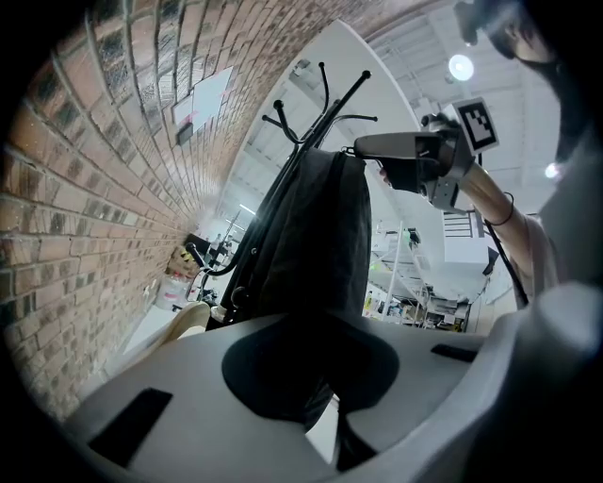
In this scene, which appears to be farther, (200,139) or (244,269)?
(200,139)

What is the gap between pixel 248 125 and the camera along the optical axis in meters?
1.269

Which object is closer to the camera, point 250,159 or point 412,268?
point 412,268

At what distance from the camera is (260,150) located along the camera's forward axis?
2.252 metres

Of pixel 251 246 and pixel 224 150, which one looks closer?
pixel 251 246

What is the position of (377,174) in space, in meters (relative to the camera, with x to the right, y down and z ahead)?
(1.082, -0.950, 1.821)

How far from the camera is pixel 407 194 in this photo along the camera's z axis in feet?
6.174

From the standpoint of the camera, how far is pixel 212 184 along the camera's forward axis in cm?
162.5

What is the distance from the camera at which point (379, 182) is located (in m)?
1.910

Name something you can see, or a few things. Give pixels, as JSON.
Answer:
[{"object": "dark bag", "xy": [321, 226]}]

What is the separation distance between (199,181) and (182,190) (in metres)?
0.312

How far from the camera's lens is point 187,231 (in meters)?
1.692

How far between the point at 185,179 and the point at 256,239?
96.3 cm

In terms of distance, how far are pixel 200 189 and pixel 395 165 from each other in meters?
1.644

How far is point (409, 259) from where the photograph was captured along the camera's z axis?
1673mm

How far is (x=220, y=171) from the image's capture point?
1.593 m

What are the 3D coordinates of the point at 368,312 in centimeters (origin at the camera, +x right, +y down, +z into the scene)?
(65.0, 72.1, 123.5)

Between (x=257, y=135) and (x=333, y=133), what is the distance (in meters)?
1.233
